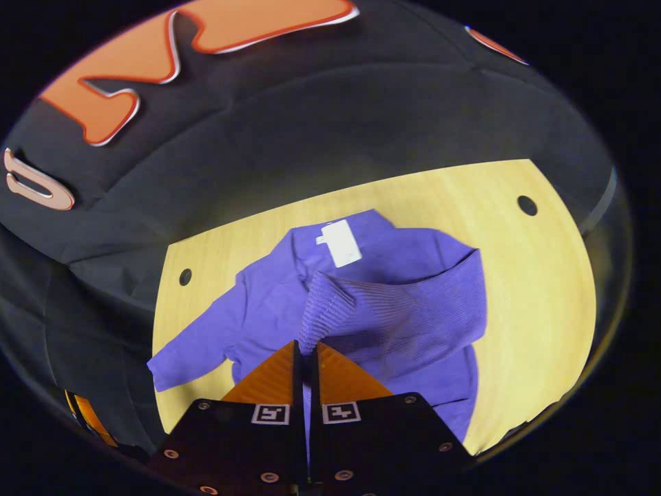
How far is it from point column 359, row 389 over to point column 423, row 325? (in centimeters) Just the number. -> 24.8
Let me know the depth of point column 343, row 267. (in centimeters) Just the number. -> 38.8
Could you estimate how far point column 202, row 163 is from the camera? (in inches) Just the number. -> 10.7
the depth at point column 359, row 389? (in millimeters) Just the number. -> 83
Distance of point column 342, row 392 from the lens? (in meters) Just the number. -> 0.080
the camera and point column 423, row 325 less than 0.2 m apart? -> nope
